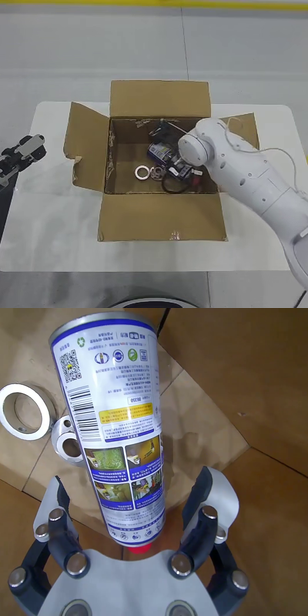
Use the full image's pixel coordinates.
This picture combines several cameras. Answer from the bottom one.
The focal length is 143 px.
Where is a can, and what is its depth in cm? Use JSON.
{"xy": [110, 424], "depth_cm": 8.0}
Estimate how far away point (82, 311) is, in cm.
10.4
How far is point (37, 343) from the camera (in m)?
0.11
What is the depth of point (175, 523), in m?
0.17
